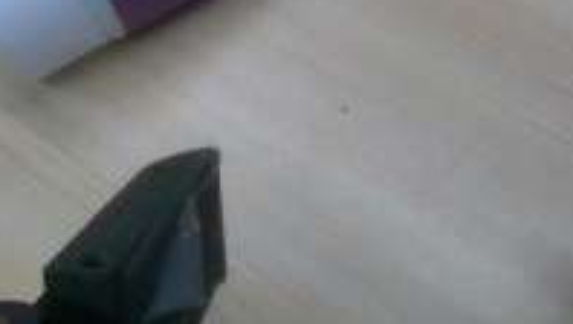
<question>So how much further back is the point at column 496, row 313 than the point at column 198, row 247, then, in metres?</question>
<answer>0.030</answer>
<question>What's the range from the camera to the point at column 44, row 258, in metres?</question>
<answer>0.135</answer>
<question>Let me know the depth of the point at column 36, row 229. [metres]</question>
<answer>0.138</answer>
<question>Kindly provide the distance between the point at column 94, row 33 and the point at column 180, row 21. [metres]</question>
<answer>0.022</answer>
<question>What depth does the camera see the point at column 180, row 21 at, in metres?</question>
<answer>0.154</answer>
